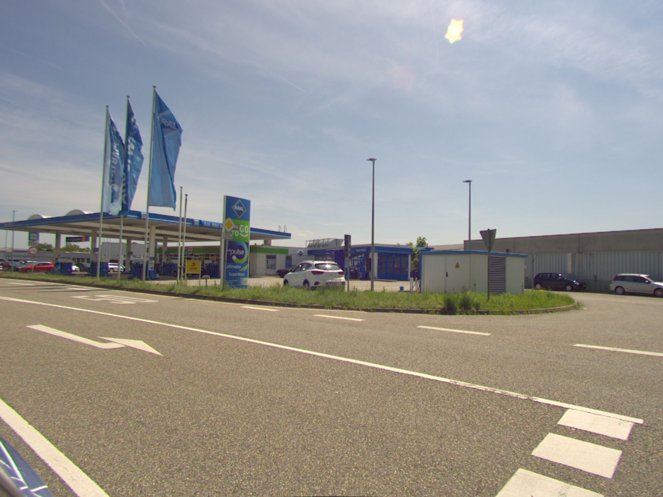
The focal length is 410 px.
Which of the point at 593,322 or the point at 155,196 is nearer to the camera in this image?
the point at 593,322

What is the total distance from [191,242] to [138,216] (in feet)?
80.6

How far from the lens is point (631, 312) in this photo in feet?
52.5

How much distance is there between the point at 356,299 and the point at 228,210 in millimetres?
6407

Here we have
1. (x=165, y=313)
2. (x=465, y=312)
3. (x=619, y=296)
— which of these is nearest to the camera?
(x=165, y=313)

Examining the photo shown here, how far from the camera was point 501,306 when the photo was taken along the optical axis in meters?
13.2

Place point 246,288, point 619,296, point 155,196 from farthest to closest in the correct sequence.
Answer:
point 619,296
point 155,196
point 246,288

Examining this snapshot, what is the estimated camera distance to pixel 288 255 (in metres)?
55.1

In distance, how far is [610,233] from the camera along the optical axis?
3206cm

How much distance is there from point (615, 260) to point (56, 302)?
36140mm

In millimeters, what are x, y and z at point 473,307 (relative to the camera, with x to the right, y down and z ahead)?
(4312, 1754, 12548)

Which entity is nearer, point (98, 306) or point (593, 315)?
point (98, 306)

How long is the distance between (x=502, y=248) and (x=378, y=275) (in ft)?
41.8

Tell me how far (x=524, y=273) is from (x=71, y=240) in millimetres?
49025

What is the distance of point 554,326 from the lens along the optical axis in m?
10.0

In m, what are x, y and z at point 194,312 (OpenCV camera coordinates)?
(-3.85, 1.76, 11.66)

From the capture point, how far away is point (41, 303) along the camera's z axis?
13.7m

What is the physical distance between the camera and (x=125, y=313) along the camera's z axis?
10.9 m

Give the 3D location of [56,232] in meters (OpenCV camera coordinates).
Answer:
(-32.59, -1.79, 49.24)

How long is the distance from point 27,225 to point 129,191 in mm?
29329

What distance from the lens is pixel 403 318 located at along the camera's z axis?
11.0 meters

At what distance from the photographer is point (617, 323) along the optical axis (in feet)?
38.2

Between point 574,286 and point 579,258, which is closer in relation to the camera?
point 574,286
